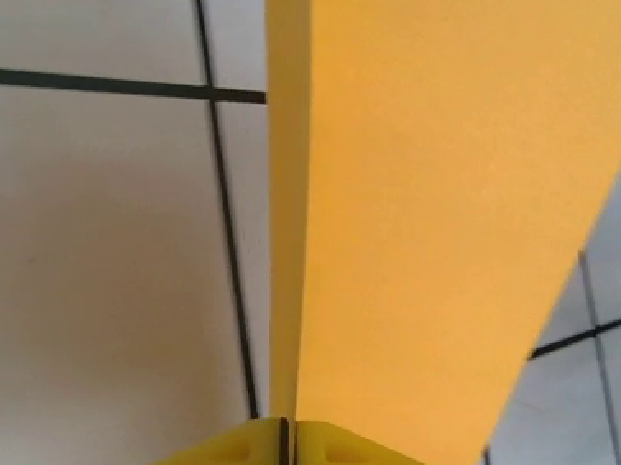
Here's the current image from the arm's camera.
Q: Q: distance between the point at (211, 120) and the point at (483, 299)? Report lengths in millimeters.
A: Approximately 97 mm.
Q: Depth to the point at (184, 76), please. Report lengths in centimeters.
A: Looks like 17.7 cm.
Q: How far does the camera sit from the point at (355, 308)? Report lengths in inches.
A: About 4.2 in.
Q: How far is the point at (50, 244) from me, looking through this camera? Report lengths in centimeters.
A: That's 14.6 cm.
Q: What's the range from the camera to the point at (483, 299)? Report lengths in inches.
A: About 4.5 in.
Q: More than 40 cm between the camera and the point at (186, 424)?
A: no
